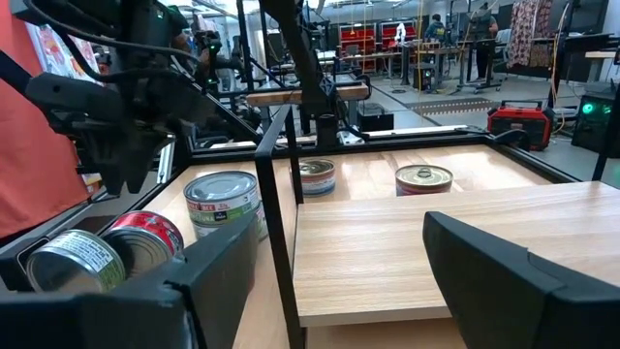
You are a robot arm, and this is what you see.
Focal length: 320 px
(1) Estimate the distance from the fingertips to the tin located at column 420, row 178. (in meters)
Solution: The gap is 0.403 meters.
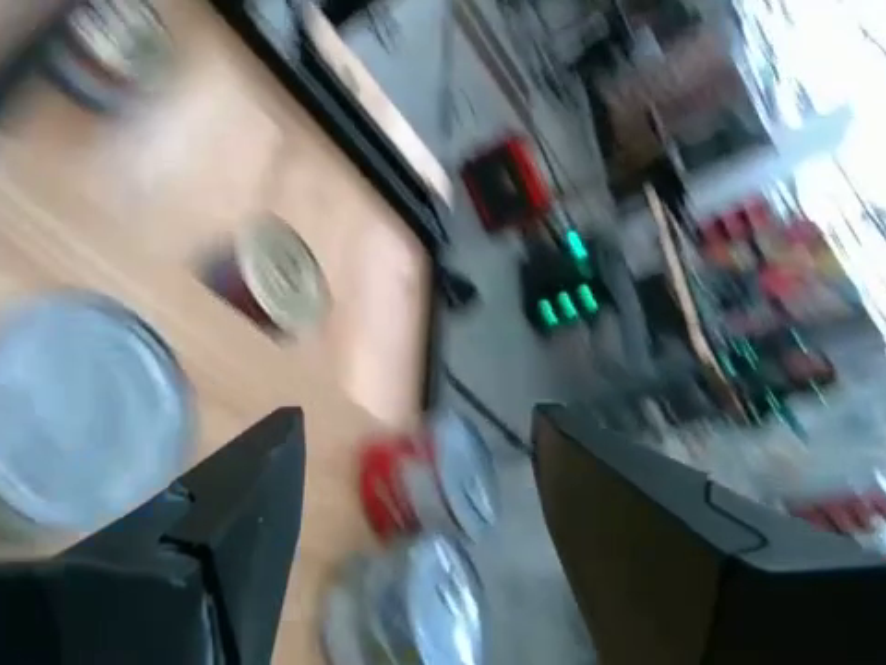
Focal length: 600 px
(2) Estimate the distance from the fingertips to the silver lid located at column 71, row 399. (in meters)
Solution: The gap is 0.143 meters.
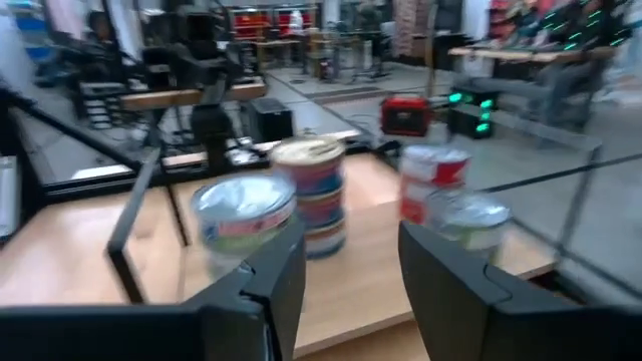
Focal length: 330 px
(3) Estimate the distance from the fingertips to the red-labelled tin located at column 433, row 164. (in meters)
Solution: The gap is 0.343 meters.
